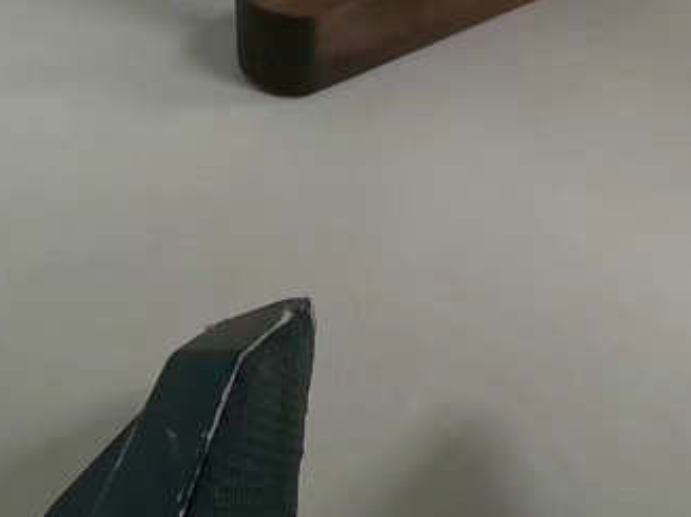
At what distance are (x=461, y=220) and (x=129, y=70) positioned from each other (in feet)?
0.262

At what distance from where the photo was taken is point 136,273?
5.73 inches

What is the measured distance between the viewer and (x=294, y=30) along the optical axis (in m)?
0.177

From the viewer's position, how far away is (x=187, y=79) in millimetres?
187

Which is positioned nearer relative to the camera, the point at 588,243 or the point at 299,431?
the point at 299,431

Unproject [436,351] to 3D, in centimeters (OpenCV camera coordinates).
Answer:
(1.5, 1.5, 13.8)

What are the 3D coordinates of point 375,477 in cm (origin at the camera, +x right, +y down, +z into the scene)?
(0.4, 3.2, 12.2)

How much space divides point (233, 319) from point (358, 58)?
0.109 meters

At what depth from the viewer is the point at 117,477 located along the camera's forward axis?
6.8cm

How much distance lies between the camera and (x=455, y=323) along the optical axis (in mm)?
143

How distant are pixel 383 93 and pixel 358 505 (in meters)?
0.102

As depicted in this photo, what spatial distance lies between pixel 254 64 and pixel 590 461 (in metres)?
0.110

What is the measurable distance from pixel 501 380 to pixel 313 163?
0.062 meters

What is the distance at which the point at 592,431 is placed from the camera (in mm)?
129

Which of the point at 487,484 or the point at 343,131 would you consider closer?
the point at 487,484

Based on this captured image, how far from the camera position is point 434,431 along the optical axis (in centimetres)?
12.8

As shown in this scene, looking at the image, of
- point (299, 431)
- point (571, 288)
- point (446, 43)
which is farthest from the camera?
point (446, 43)

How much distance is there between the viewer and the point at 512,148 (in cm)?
18.0

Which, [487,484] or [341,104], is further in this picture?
[341,104]

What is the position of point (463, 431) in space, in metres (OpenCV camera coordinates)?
(0.018, 0.027, 0.128)

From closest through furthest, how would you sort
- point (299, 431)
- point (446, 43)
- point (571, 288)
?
point (299, 431)
point (571, 288)
point (446, 43)

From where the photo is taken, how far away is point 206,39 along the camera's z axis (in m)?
0.198
